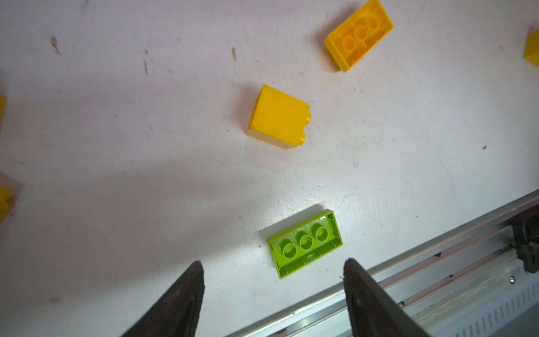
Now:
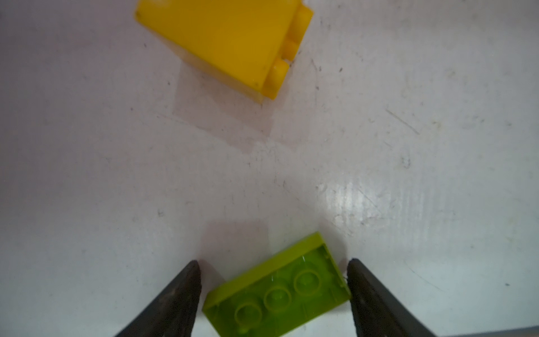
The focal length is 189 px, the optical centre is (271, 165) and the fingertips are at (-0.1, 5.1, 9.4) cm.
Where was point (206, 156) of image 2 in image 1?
[262, 180]
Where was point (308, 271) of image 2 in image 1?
[323, 227]
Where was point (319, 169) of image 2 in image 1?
[318, 176]
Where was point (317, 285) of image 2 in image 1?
[327, 235]
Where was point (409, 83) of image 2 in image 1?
[348, 128]
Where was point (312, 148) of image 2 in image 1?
[313, 166]
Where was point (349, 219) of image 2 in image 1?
[337, 198]
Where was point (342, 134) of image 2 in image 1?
[325, 156]
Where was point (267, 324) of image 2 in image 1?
[301, 257]
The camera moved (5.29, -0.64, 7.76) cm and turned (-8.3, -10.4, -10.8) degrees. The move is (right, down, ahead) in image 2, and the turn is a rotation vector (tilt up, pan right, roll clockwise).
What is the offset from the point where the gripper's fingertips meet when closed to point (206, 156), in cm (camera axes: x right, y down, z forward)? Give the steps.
Match in image 1: (262, 180)
Lens distortion: small
Without the rotation = (262, 180) rotated by (8.3, 10.4, 10.8) degrees = (296, 154)
Disparity in x = 296 − 206 = 90 px
Pixels from centre = 296 − 271 = 25 px
Depth = (focal length × move right − pixels from centre × move ahead) ÷ disparity = (189 × 5.29 − 25 × 7.76) ÷ 90 = (999.81 − 194) ÷ 90 = 805.81 ÷ 90 = 9.0 cm
Right of the camera = (x − centre x) × depth ÷ focal length = (206 − 271) × 9.0 ÷ 189 = -3.1 cm
Down from the camera = (y − centre y) × depth ÷ focal length = (156 − 165) × 9.0 ÷ 189 = -0.4 cm
From the fingertips = (right, down, depth) − fingertips = (-3.1, -0.4, 9.0) − (-0.1, 5.1, 9.4) = (-3.0, -5.5, -0.4) cm
Is that point where the fingertips would close? no
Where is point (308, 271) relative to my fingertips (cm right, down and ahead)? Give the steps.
Match in image 1: (323, 227)
Lens distortion: small
Without the rotation = (323, 227) rotated by (8.3, 10.4, 10.8) degrees = (348, 213)
Disparity in y = 213 − 271 = -58 px
Pixels from centre = 213 − 165 = 48 px
Depth = (focal length × move down − pixels from centre × move ahead) ÷ disparity = (189 × (-0.64) − 48 × 7.76) ÷ (-58) = (-120.96 − 372.48) ÷ (-58) = -493.44 ÷ (-58) = 8.5 cm
Right of the camera ≈ 1.7 cm
Down from the camera ≈ 4.5 cm
From the fingertips = (right, down, depth) − fingertips = (1.7, 4.5, 8.5) − (-0.1, 5.1, 9.4) = (1.8, -0.6, -0.9) cm
Is that point where the fingertips would close? yes
